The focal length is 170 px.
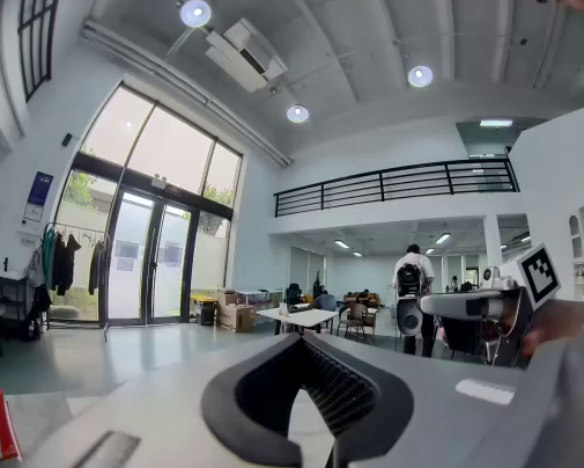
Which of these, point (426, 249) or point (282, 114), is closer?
point (282, 114)

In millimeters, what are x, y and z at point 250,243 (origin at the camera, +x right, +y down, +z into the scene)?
(-1056, 243, 4346)

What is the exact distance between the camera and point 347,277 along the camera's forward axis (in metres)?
7.401

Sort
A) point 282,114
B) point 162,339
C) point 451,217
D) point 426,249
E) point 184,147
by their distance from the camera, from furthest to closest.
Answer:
point 426,249 → point 282,114 → point 184,147 → point 451,217 → point 162,339

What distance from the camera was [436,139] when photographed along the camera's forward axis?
3.124 metres

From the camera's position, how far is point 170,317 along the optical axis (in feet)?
9.069

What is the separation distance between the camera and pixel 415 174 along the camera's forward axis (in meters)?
3.246

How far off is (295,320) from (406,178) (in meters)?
3.720

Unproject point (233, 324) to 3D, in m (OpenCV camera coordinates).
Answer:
(-1.139, 1.717, 2.979)

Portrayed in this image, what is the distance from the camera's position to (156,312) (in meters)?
2.573

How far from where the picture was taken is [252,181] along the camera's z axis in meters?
4.601

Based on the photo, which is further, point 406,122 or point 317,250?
point 317,250

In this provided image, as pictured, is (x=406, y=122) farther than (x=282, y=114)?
No

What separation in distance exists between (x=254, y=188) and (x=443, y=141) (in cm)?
486.0

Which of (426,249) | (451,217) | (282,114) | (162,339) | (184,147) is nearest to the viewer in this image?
(162,339)

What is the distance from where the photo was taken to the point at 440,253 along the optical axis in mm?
5726

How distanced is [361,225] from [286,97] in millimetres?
3958

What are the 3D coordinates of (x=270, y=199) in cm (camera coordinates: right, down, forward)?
(-64.9, -101.1, 509.6)

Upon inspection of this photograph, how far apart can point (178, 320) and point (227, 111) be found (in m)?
4.631

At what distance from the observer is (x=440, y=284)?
5.657 meters

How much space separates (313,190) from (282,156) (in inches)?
60.42

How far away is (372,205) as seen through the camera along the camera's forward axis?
3555mm

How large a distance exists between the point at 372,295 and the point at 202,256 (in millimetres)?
6543
